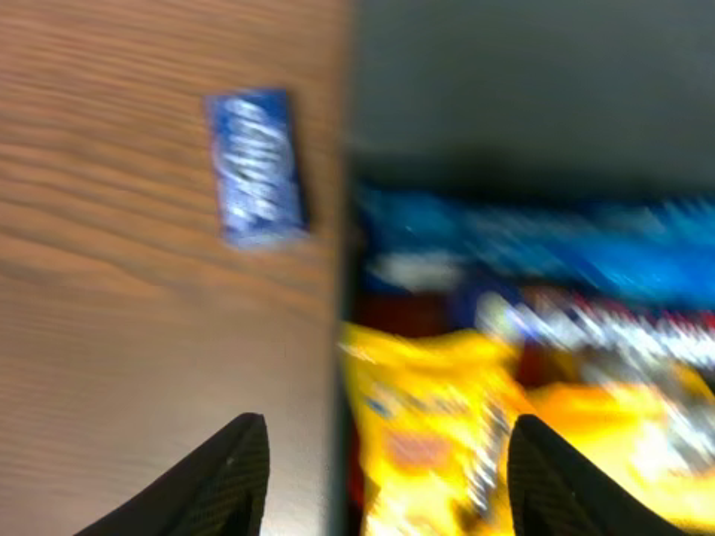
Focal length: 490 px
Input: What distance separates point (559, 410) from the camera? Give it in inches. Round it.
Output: 7 in, roughly.
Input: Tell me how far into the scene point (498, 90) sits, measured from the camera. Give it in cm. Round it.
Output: Estimated at 20 cm.
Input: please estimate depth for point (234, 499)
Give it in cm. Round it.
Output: Depth: 8 cm.
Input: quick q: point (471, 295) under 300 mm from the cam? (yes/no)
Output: yes
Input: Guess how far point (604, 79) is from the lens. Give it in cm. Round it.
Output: Maybe 21 cm.
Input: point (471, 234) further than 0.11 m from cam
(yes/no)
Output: yes
